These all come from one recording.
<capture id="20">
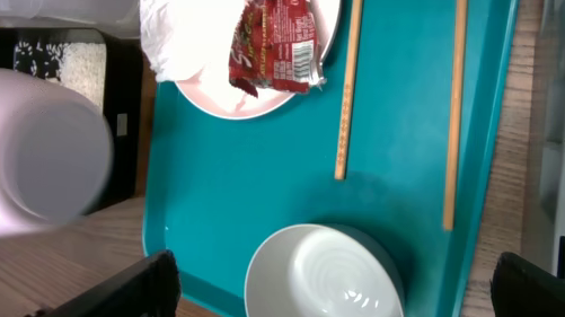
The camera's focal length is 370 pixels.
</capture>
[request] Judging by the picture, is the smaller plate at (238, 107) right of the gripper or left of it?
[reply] left
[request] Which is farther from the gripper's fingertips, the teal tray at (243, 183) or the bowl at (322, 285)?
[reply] the teal tray
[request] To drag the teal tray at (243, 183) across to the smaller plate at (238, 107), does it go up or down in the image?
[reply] up
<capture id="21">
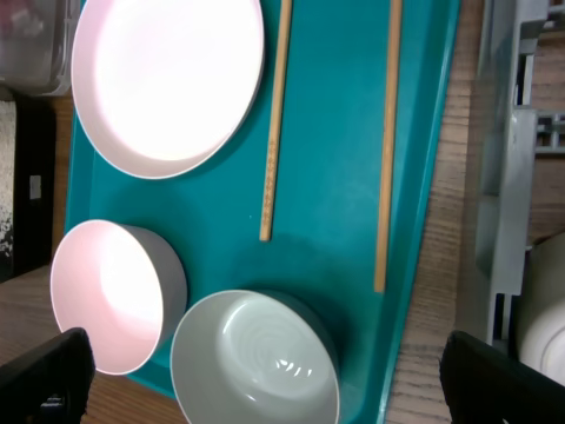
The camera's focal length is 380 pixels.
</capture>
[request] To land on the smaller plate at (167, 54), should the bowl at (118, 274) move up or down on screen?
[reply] up
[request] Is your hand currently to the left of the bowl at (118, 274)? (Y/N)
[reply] N
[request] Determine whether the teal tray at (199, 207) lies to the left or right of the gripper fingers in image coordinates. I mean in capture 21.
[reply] left
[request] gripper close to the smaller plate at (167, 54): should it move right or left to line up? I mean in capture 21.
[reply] left
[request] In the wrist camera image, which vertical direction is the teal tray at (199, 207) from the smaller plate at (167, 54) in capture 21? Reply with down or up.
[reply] down
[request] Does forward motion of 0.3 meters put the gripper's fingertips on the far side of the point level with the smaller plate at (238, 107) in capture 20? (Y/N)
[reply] Y
